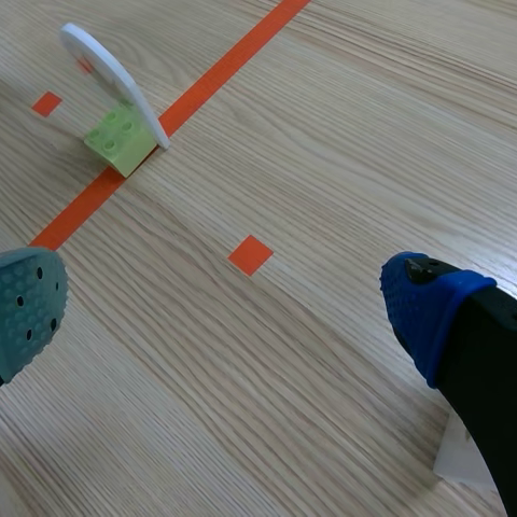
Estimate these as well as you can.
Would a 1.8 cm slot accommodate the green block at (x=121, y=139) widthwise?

no

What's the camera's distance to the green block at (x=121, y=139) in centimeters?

approximately 27.0 cm

